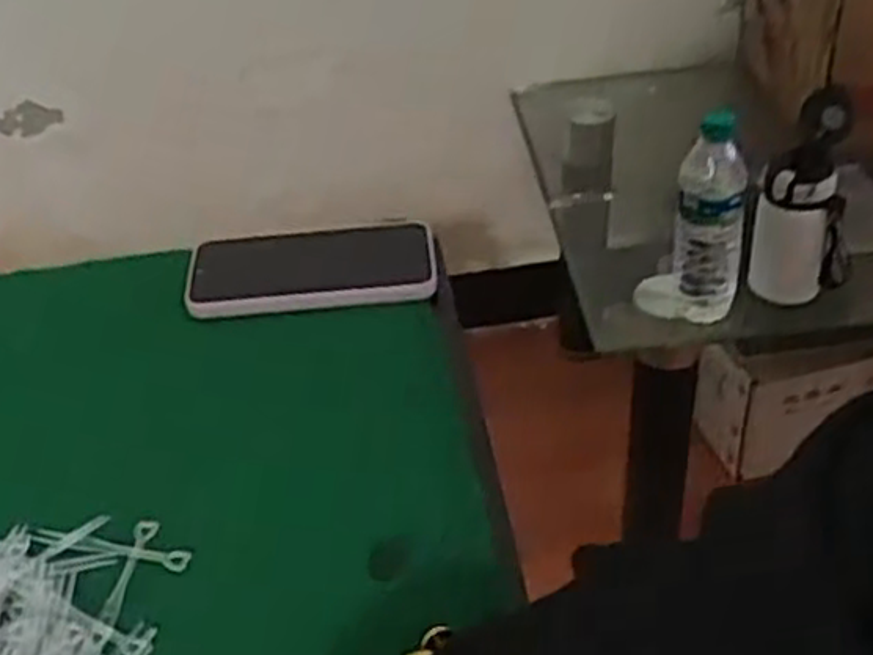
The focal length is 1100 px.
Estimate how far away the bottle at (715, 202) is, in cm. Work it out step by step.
Opposite edges: (718, 108), (704, 324)
True size ≈ 22.0 cm
Size in pixels = √((718 − 704)² + (324 − 108)²) = 216 px
Depth = focal length × true size ÷ size in pixels = 1100 × 22.0 ÷ 216 = 112.0 cm
